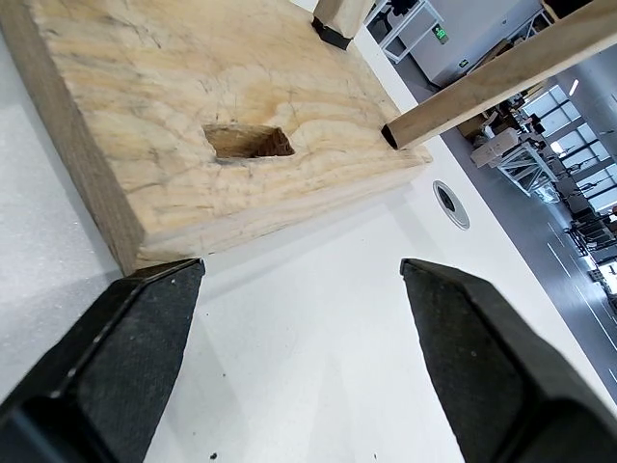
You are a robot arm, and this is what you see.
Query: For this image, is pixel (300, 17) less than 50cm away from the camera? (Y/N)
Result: Y
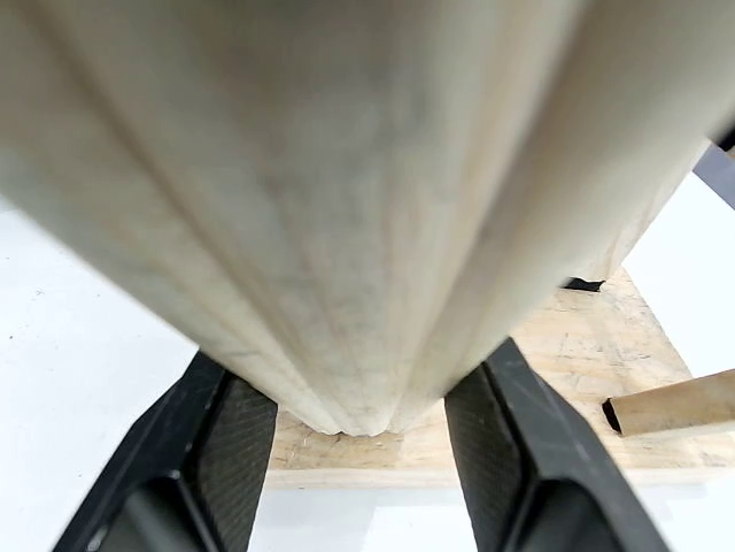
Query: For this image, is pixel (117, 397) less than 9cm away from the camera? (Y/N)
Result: N
